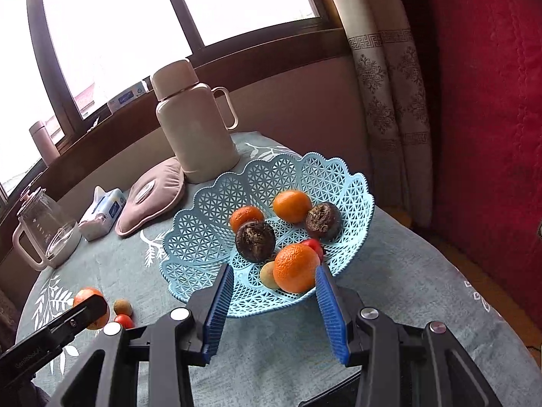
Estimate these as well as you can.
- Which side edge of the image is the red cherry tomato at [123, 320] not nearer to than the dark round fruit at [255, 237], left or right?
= right
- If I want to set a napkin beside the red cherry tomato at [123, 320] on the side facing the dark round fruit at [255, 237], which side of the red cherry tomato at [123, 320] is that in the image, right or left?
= right
